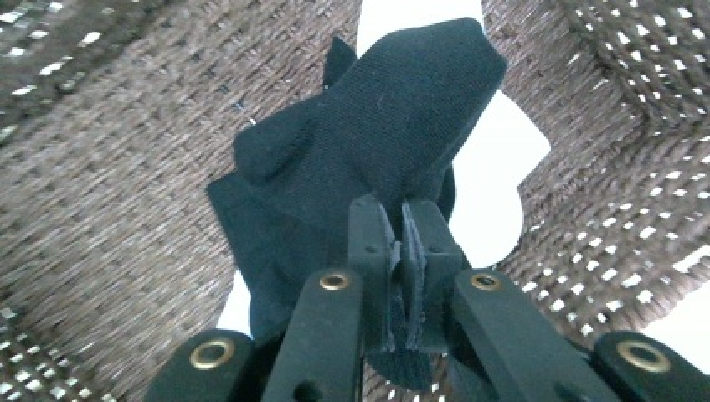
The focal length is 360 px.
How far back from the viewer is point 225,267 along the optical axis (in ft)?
0.76

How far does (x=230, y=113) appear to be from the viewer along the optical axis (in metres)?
0.22

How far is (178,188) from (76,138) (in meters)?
0.07

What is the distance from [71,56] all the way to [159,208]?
0.316ft

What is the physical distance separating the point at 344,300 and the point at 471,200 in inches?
6.52

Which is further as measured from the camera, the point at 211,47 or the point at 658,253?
the point at 211,47

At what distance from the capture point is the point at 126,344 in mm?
232

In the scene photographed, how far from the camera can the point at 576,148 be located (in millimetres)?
235

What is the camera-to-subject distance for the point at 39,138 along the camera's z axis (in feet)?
0.70

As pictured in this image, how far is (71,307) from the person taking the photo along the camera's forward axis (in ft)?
0.74

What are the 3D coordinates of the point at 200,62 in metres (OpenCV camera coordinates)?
(-0.091, -0.082, 0.215)

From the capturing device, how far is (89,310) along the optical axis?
228 millimetres

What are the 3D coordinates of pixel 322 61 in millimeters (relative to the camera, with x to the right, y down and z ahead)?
(-19, -84, 219)

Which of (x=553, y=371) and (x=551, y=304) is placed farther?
(x=551, y=304)

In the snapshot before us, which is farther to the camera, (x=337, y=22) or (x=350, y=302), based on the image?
(x=337, y=22)

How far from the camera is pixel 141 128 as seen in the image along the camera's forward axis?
21.7 cm

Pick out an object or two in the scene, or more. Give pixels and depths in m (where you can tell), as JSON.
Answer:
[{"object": "basket floor", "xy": [118, 193], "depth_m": 0.221}, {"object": "white sock", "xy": [503, 176], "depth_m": 0.215}, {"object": "black sock", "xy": [377, 126]}]

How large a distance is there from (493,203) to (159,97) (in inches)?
8.21
